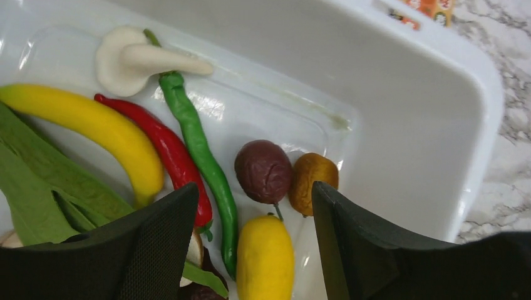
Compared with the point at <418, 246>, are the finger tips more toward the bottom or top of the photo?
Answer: The finger tips are nearer the top of the photo than the point at <418, 246>.
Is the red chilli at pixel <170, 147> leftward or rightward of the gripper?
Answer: Should be left.
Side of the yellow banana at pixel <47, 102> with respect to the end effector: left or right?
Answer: For the yellow banana at pixel <47, 102>, it's left.
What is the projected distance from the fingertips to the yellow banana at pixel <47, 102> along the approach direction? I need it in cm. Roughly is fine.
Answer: Around 10 cm forward.
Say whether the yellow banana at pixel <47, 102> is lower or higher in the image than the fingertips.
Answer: The yellow banana at pixel <47, 102> is higher in the image.
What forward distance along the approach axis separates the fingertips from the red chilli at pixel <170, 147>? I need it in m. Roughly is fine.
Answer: About 0.09 m, forward only.
